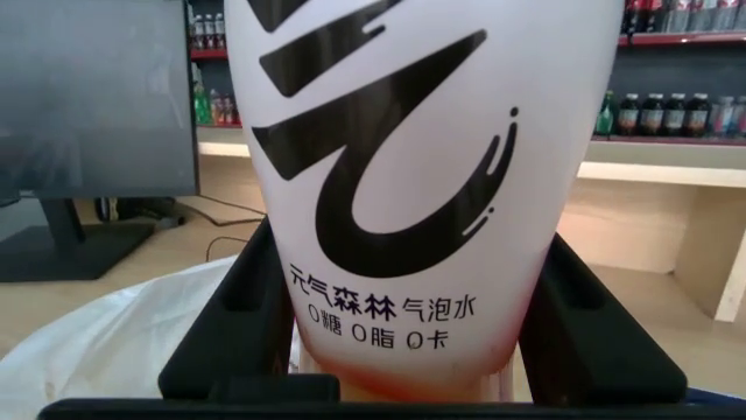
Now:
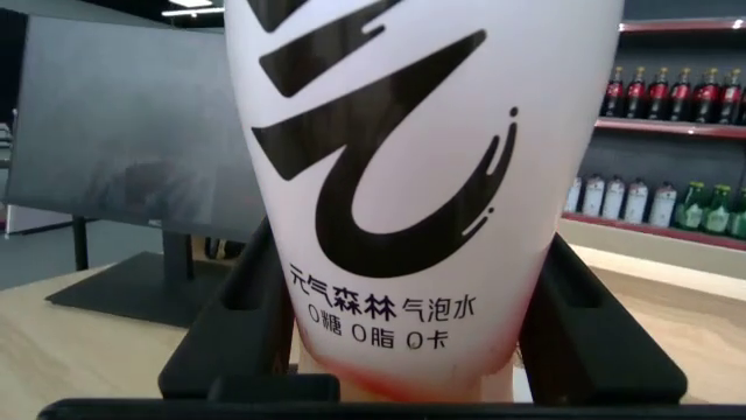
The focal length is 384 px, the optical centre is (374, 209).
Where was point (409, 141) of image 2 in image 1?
moved
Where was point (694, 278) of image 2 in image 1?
hidden
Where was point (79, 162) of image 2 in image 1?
out of view
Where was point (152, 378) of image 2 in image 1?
[49, 321]
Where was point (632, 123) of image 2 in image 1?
hidden
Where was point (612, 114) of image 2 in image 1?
hidden
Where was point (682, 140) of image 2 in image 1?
hidden
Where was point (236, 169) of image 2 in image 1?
[96, 132]
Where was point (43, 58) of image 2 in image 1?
out of view
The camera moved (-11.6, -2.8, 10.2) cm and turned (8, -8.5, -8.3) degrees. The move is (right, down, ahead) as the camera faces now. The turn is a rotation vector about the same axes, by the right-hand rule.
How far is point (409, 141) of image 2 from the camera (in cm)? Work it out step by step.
Match in image 1: it moved, so can't triangulate
Depth ≈ 5.5 cm
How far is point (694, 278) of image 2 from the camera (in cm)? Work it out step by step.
Match in image 1: hidden, so can't triangulate
Depth ≈ 35.1 cm
